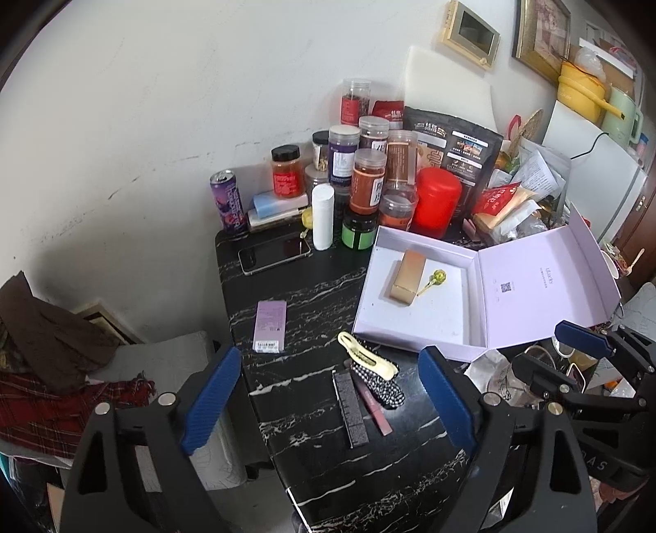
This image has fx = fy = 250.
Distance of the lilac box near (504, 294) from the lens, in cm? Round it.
Looks like 35 cm.
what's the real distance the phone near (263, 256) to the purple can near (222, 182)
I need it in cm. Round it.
I'd say 17 cm.
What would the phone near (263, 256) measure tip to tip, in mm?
close to 144 mm
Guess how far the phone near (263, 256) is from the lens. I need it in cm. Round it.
The phone near (263, 256) sits about 50 cm away.
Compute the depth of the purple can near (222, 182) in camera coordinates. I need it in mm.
Roughly 440 mm.
